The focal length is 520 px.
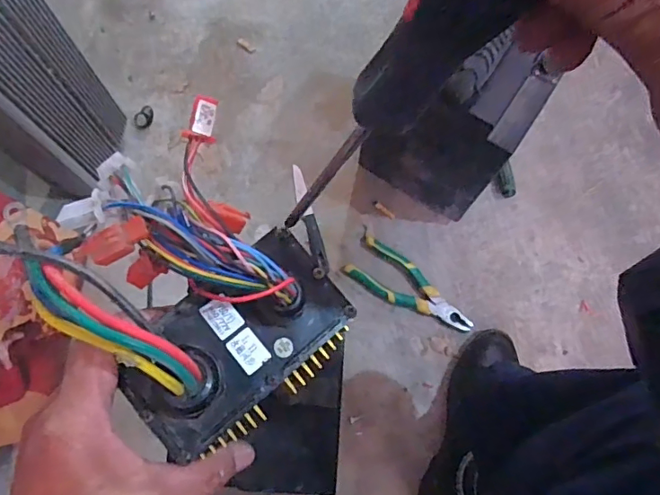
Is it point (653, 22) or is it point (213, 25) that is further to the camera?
point (213, 25)

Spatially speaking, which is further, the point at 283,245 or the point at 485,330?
the point at 485,330

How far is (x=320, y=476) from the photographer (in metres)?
0.46

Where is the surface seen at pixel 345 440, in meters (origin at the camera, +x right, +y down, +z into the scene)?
(0.019, 0.268, 0.713)

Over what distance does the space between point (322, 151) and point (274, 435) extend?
18.81 inches

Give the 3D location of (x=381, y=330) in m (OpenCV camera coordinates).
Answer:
(0.072, 0.121, 0.751)

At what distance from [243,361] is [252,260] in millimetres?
67

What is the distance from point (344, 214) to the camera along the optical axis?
779 millimetres

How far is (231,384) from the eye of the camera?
0.856 ft

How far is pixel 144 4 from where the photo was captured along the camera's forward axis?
83.5 centimetres

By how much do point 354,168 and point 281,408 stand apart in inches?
17.01

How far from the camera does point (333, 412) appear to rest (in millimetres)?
472

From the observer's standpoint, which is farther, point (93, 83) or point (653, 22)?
point (93, 83)

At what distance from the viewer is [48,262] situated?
0.635ft

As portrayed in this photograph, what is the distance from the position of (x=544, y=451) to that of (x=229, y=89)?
2.171 ft

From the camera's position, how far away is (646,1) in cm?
11.6

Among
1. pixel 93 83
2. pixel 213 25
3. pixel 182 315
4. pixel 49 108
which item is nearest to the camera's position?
pixel 182 315

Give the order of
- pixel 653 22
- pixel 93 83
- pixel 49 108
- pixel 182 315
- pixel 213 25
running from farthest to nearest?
pixel 213 25, pixel 93 83, pixel 49 108, pixel 182 315, pixel 653 22

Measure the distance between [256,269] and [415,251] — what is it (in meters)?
0.57

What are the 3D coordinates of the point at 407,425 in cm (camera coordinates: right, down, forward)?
(10.7, 25.1, 72.9)

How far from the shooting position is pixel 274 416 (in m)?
0.46

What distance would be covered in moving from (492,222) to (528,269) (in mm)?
88

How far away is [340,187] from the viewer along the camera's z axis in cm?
78.0
